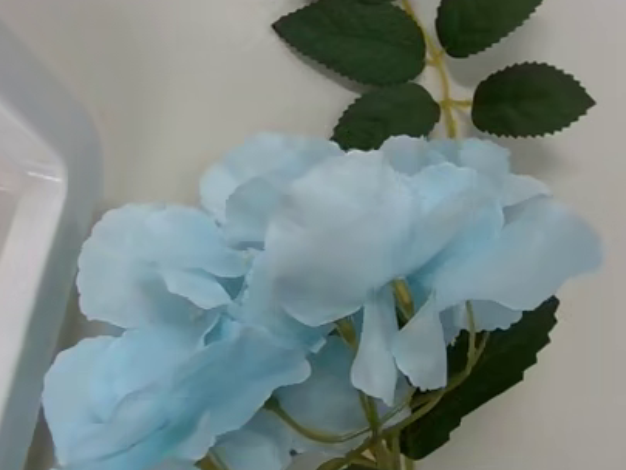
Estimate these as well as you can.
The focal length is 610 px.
The breadth of the dark leaf at <350, 39> is about 2.9 cm.
In real life, the dark leaf at <350, 39> is about 6.0 cm long.
